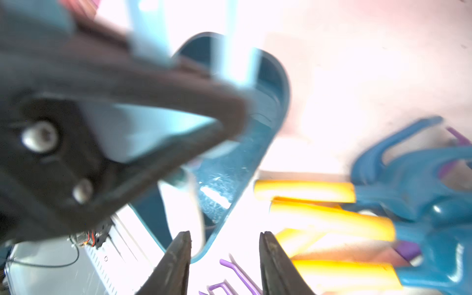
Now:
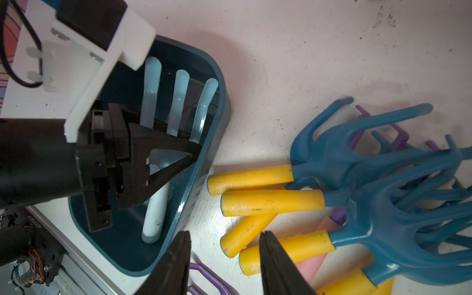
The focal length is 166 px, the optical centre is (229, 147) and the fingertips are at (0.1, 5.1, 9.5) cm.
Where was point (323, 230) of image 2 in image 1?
[387, 264]
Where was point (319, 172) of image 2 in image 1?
[389, 199]
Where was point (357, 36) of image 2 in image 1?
[458, 45]
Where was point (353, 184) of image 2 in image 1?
[436, 221]
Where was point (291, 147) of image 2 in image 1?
[352, 164]
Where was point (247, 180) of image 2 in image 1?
[298, 192]
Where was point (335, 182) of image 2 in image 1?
[409, 213]
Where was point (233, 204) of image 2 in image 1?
[278, 213]
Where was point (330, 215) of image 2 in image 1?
[396, 248]
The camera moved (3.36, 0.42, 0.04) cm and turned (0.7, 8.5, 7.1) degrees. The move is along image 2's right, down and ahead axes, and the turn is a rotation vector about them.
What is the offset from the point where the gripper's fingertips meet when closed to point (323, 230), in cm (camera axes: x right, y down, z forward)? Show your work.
Match in image 1: (387, 264)
Lens distortion: small
Without the rotation = (387, 264) rotated by (-0.7, -8.5, -7.1) degrees = (358, 236)
Disparity in x = 358 − 323 = 35 px
Pixels from centre = 358 − 229 = 129 px
Depth = (focal length × move right − pixels from centre × move ahead) ÷ disparity = (166 × 3.36 − 129 × 0.04) ÷ 35 = (557.76 − 5.16) ÷ 35 = 552.6 ÷ 35 = 15.8 cm
Right of the camera ≈ 9.1 cm
Down from the camera ≈ 7.5 cm
Offset = (right, down, depth) − fingertips = (9.1, 7.5, 15.8) − (0.1, 5.1, 9.5) = (9.0, 2.4, 6.3) cm
Between the fingers? no
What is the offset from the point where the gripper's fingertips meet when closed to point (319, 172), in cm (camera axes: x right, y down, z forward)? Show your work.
Match in image 1: (389, 199)
Lens distortion: small
Without the rotation = (389, 199) rotated by (-0.7, -8.5, -7.1) degrees = (352, 178)
Disparity in x = 352 − 319 = 33 px
Pixels from centre = 352 − 229 = 123 px
Depth = (focal length × move right − pixels from centre × move ahead) ÷ disparity = (166 × 3.36 − 123 × 0.04) ÷ 33 = (557.76 − 4.92) ÷ 33 = 552.84 ÷ 33 = 16.8 cm
Right of the camera ≈ 9.2 cm
Down from the camera ≈ 2.4 cm
Offset = (right, down, depth) − fingertips = (9.2, 2.4, 16.8) − (0.1, 5.1, 9.5) = (9.1, -2.7, 7.3) cm
Between the fingers? no
